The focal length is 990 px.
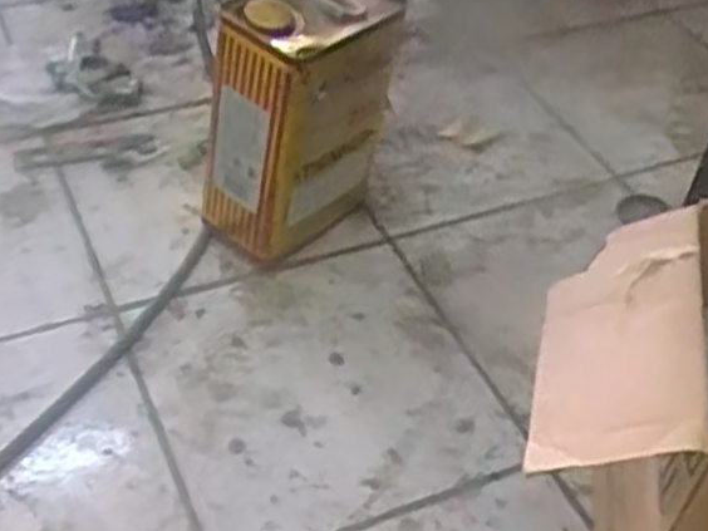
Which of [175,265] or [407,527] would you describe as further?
[175,265]

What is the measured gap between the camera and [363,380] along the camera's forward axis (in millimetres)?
927

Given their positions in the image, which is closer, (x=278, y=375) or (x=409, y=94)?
(x=278, y=375)

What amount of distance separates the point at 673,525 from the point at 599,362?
10.6 centimetres

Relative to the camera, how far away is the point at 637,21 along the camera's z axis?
4.857 feet

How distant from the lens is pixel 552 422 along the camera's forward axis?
24.28 inches

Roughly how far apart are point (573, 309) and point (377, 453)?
260 mm

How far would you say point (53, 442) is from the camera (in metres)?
0.83

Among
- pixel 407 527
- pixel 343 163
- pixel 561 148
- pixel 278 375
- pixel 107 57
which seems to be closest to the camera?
pixel 407 527

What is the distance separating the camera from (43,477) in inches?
31.96

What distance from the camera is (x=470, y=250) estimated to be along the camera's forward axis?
1.10m

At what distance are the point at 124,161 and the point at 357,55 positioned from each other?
0.37 meters

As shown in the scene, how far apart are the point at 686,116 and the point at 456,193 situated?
14.21 inches

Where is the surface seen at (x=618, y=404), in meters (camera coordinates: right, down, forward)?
(0.158, 0.083, 0.599)

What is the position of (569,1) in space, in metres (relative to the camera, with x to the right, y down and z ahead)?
(0.322, -0.395, 1.496)

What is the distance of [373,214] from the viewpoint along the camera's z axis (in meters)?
1.12

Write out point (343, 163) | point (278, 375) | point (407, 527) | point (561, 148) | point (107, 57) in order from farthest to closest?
point (107, 57)
point (561, 148)
point (343, 163)
point (278, 375)
point (407, 527)

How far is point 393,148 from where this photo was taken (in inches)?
48.17

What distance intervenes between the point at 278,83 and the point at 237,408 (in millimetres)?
304

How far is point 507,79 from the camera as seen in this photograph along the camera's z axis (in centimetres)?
138.6

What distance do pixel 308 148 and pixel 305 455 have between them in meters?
0.29

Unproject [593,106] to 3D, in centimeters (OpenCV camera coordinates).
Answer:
(33.6, -22.4, 140.6)
